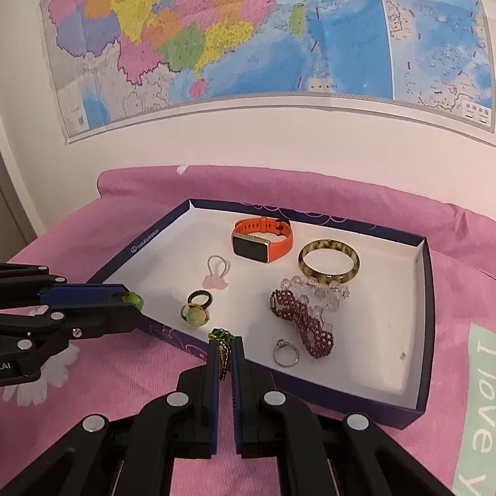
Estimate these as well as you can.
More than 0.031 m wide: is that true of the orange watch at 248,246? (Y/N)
Y
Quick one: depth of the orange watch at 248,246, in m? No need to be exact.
The orange watch at 248,246 sits about 0.27 m away.
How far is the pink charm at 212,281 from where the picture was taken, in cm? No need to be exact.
The camera is 26 cm from the pink charm at 212,281.
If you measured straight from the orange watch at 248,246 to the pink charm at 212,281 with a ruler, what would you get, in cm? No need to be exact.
That's roughly 5 cm.
